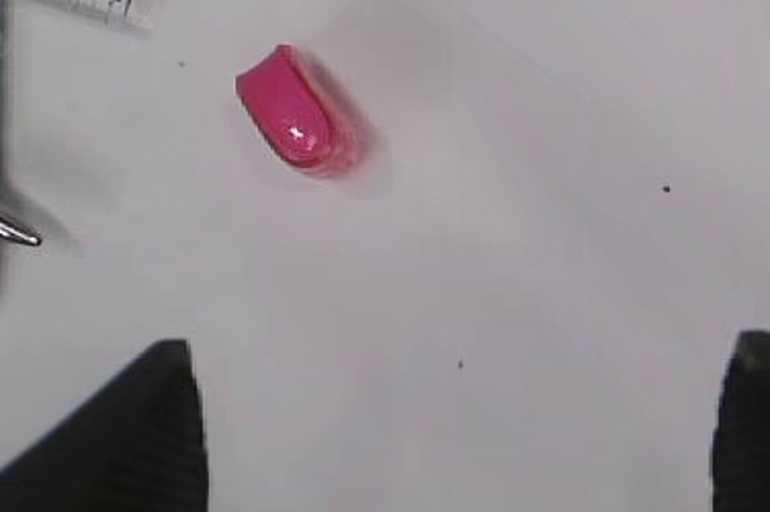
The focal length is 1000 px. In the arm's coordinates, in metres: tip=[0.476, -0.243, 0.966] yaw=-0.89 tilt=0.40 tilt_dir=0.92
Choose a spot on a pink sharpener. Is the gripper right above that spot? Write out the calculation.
Pink sharpener: pixel (297, 109)
Where the gripper would land: (503, 215)
Gap right in the picture: about -0.054 m
Gap up in the picture: about 0.032 m
Picture right, in the arm's axes = (cos(yaw), sin(yaw)) = (cos(-0.89), sin(-0.89)) = (0.629, -0.777)
Picture up, in the arm's axes = (-sin(yaw), cos(yaw)) = (0.777, 0.629)
Move = gap right * picture right + gap up * picture up = -0.054 * (0.629, -0.777) + 0.032 * (0.777, 0.629) = (-0.009, 0.062) m
Goal = tip + move = (0.476, -0.243) + (-0.009, 0.062) = (0.467, -0.181) m
Length of the move = sqrt((-0.009)^2 + 0.062^2) = 0.063 m
Lined up (within 0.02 m)? 0.063 >= 0.02, so no
